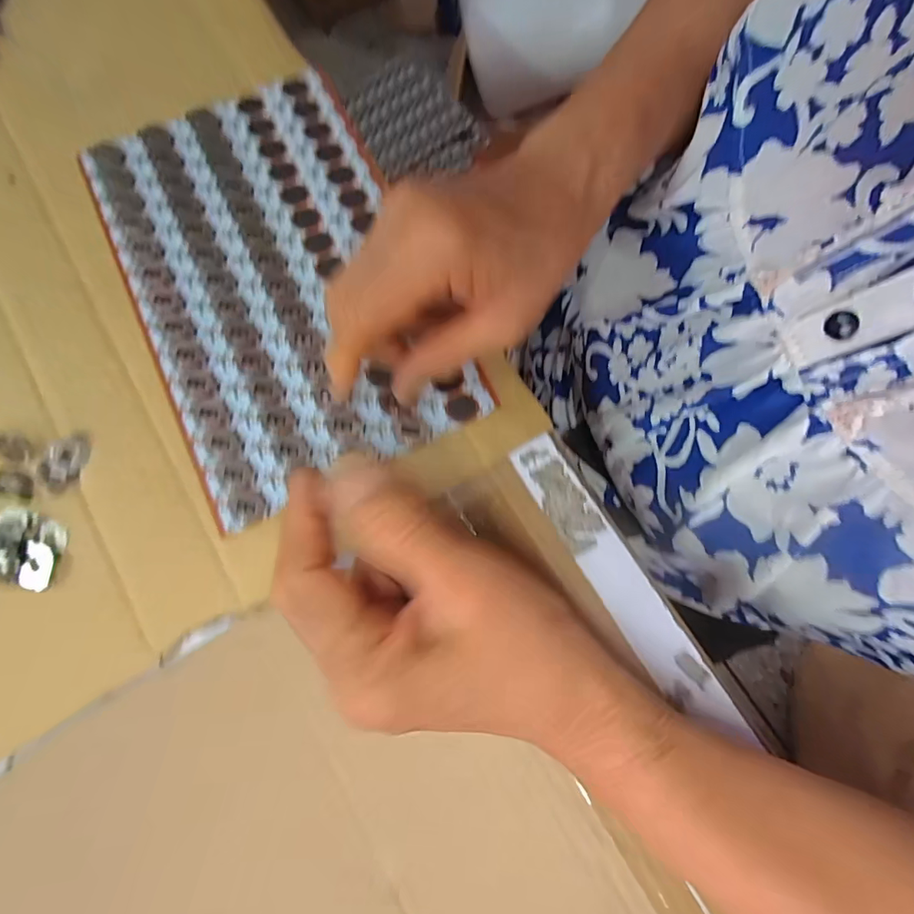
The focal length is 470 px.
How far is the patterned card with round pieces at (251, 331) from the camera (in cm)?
26.6
